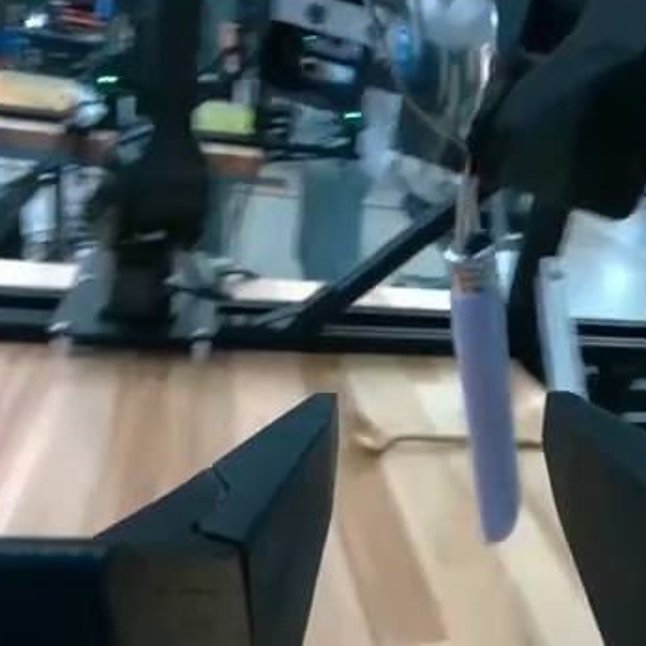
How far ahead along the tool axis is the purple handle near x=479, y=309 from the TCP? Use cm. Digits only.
2.5
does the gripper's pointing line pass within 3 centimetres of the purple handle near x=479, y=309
Yes.
